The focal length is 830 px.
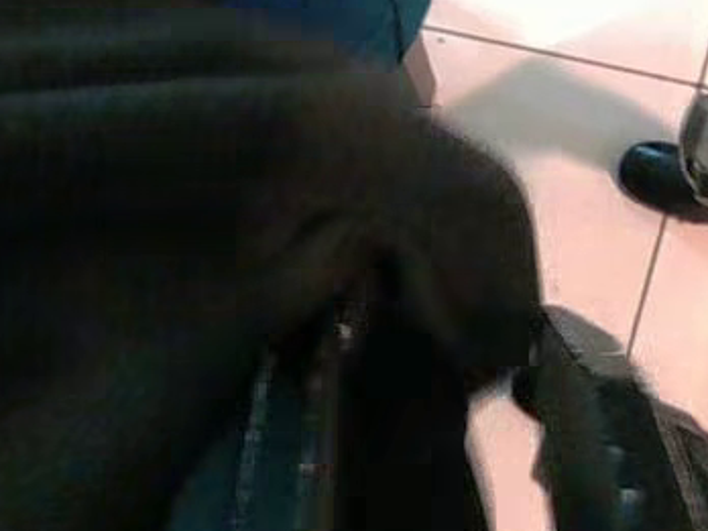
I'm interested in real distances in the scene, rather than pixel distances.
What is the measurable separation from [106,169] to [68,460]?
2.7 cm

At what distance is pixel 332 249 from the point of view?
0.092 metres

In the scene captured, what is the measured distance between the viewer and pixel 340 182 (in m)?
0.088

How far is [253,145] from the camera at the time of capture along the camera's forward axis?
0.082 m

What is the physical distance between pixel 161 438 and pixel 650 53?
2.314 feet

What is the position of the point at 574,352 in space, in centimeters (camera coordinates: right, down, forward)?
(2.4, 1.0, 9.2)

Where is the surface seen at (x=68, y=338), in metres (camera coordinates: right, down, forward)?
(-0.028, 0.007, 0.083)

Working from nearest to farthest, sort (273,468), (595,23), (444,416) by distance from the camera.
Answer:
1. (273,468)
2. (444,416)
3. (595,23)

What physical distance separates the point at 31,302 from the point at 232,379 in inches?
0.84

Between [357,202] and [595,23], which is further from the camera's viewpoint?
[595,23]

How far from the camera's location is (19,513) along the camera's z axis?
78 millimetres

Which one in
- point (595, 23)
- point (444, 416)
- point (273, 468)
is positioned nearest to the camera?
point (273, 468)

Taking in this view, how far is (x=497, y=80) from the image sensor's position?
0.748m

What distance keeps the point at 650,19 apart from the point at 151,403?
716mm

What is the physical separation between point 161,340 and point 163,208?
1.3 centimetres

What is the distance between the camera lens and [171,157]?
0.263ft

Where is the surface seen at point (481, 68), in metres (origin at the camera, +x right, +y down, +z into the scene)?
(0.116, -0.182, 0.752)

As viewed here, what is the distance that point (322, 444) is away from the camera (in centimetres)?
7.6

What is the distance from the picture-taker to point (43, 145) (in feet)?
0.253

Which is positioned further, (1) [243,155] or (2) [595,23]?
(2) [595,23]

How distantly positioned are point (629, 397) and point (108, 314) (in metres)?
0.054

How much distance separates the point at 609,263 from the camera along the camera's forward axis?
710mm
